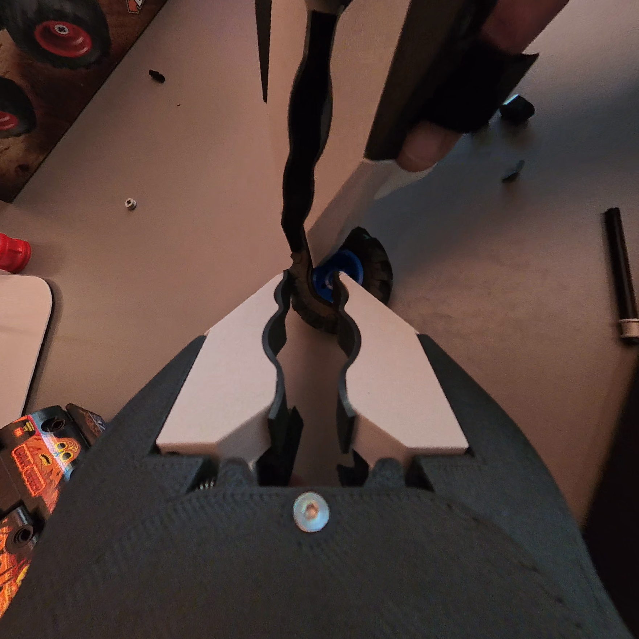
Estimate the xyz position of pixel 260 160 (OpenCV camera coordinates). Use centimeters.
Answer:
(-4.2, -11.2, 20.0)

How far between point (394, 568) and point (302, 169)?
0.439 feet

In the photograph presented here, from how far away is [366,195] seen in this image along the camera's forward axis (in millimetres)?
109

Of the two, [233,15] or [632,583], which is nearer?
[632,583]

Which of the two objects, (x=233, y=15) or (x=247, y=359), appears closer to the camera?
(x=247, y=359)

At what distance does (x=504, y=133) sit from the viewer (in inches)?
6.27

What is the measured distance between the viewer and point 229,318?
0.335 ft

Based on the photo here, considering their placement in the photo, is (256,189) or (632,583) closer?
(632,583)

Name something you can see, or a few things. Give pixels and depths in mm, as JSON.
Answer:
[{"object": "grey bush", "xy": [130, 203], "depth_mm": 221}, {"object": "white tray", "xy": [2, 330], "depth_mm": 235}, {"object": "black pin", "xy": [156, 75], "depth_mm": 236}, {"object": "black tyre", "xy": [376, 261], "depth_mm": 146}, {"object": "black axle", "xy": [623, 273], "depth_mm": 131}]

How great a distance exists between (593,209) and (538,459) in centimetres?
14.4

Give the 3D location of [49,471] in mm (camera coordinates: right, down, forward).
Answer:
(-125, 70, 136)

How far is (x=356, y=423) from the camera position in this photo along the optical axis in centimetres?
7.1

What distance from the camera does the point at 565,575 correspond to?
0.048 metres

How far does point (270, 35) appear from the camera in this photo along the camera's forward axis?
107mm

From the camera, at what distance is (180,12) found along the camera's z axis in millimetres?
248

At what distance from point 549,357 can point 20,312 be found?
1.193ft

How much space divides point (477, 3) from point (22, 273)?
347 mm

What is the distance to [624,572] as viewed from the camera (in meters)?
0.110
